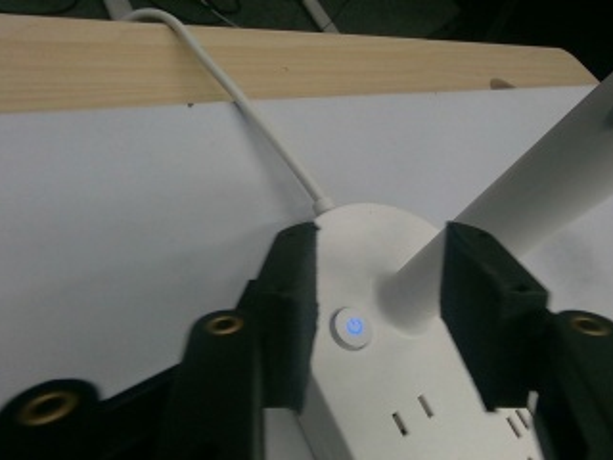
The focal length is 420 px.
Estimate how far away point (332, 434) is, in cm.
13.6
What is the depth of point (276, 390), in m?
0.078
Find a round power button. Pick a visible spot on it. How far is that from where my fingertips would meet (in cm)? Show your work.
Where the fingertips would meet: at (378, 257), depth ≈ 11.4 cm
Round power button: at (349, 322), depth ≈ 15.1 cm
Ahead = object depth − fingertip depth = 15.1 − 11.4 = 3.7 cm
Right of the fingertips ≈ -0.7 cm
Down from the fingertips ≈ 2.6 cm
Total distance = √(ahead² + right² + down²) = √(3.7² + (-0.7)² + 2.6²) = 4.6 cm
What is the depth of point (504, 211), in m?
0.108
